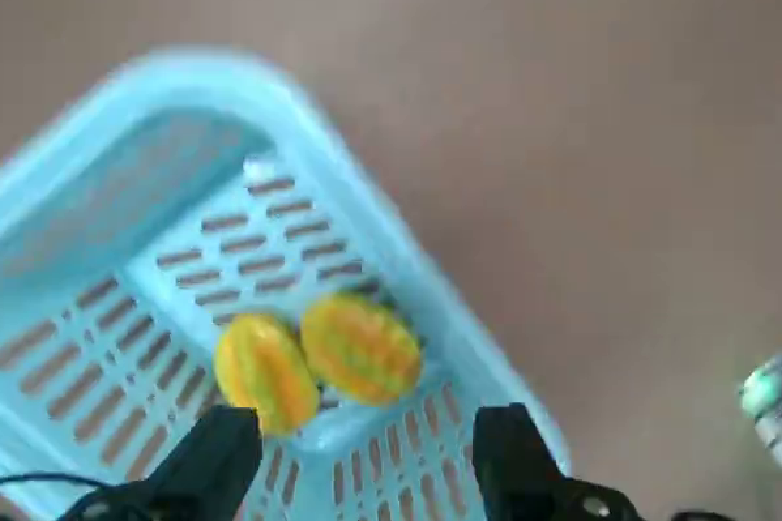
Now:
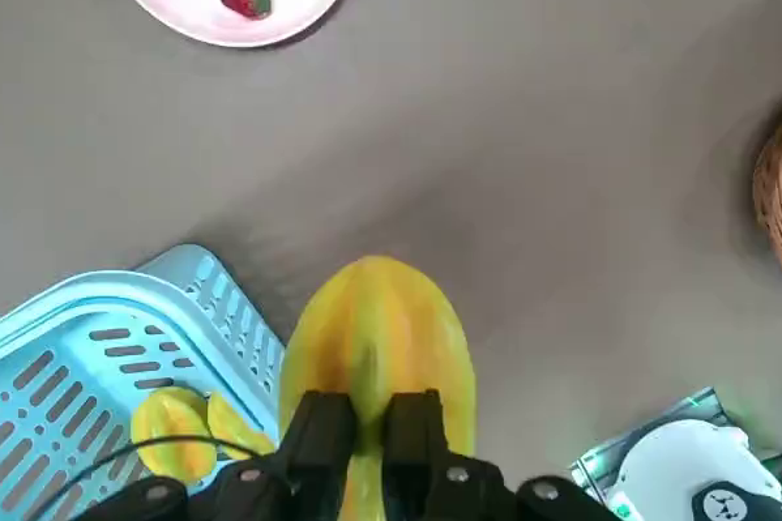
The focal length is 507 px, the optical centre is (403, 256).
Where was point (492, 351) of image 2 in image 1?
[707, 150]
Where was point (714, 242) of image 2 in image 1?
out of view
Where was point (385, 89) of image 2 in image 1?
out of view
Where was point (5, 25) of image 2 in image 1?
out of view
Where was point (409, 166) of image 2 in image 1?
out of view
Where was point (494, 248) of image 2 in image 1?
[691, 4]
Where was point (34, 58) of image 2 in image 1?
out of view
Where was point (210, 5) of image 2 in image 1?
out of view
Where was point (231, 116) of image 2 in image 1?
out of view
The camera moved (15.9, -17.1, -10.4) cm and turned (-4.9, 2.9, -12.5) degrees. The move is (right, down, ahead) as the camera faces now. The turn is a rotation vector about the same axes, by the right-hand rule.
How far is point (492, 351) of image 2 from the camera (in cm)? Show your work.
Same point in image 1: (707, 150)
Lens distortion: small
Without the rotation = (707, 150) rotated by (4.9, -2.9, 12.5) degrees = (698, 173)
Disparity in x = 698 − 492 = 206 px
Pixels from centre = 698 − 403 = 295 px
Depth = (focal length × move right − pixels from centre × move ahead) / disparity = (507 × 15.9 − 295 × (-10.4)) / 206 = (8061.3 − (-3068)) / 206 = 11129.3 / 206 = 54.0 cm
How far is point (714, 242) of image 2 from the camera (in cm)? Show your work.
Same point in image 1: out of view, so can't triangulate
Estimated depth ≈ 50.8 cm
